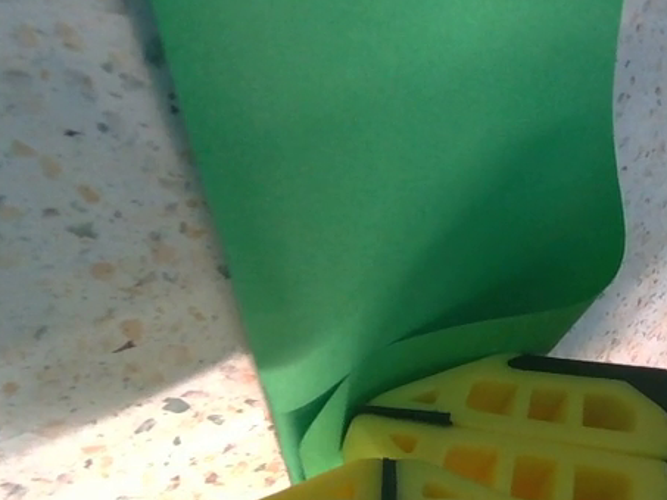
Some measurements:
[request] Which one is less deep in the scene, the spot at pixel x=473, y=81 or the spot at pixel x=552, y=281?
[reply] the spot at pixel x=473, y=81
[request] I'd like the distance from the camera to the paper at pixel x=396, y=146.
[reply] 4.1 inches
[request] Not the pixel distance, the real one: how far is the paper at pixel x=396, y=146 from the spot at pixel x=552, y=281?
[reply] 2.4 inches
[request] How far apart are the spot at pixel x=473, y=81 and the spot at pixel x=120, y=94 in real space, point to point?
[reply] 2.4 inches
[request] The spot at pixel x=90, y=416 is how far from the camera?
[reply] 3.7 inches
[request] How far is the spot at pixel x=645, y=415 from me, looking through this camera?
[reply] 4.3 inches
